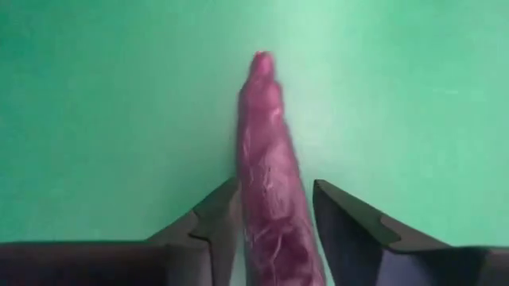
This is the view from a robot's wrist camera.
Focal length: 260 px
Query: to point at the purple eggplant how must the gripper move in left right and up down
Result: Adjust 0 centimeters right and 3 centimeters down.
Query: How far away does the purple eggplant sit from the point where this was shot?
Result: I'd say 11 centimeters.
